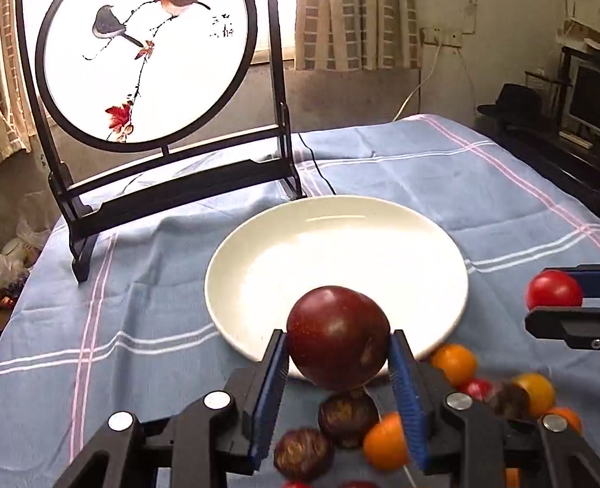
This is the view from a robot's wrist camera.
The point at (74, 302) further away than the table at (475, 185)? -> No
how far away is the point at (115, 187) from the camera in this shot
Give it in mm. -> 578 mm
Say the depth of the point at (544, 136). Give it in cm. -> 89.7 cm
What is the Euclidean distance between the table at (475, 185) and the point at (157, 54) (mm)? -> 510 mm
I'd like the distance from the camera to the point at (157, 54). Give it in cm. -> 33.9 cm
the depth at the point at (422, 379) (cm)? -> 8.6 cm
